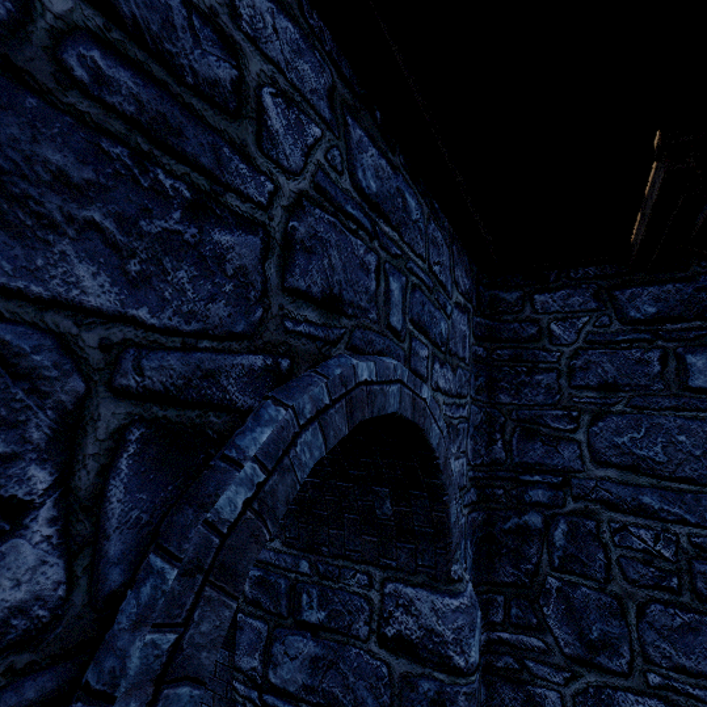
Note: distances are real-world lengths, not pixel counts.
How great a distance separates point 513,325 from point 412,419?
293 centimetres

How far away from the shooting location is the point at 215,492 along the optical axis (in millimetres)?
1172

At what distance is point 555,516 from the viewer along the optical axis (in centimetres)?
451

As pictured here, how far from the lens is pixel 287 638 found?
155 inches

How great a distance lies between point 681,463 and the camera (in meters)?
4.11

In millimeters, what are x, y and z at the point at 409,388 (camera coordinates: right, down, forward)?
(340, 216, 2551)

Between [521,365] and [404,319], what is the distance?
2688 mm

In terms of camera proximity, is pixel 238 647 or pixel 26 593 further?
pixel 238 647

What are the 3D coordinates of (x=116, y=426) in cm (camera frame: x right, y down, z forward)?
(-58, 18, 100)

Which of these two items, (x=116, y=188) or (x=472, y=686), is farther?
(x=472, y=686)

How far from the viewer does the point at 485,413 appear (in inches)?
189

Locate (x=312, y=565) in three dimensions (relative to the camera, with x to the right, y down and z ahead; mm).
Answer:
(-390, 2023, 3941)

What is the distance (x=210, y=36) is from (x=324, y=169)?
688mm

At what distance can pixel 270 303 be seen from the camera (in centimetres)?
154

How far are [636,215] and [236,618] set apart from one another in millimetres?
5452

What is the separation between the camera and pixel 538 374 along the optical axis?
480cm

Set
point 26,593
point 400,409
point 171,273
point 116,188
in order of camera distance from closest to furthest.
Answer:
point 26,593, point 116,188, point 171,273, point 400,409

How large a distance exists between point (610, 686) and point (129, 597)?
508 centimetres

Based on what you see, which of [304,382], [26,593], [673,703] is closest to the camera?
[26,593]

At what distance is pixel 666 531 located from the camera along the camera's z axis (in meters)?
4.07

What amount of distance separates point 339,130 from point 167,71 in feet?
3.34

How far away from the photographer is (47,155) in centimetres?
89

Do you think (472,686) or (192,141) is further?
(472,686)
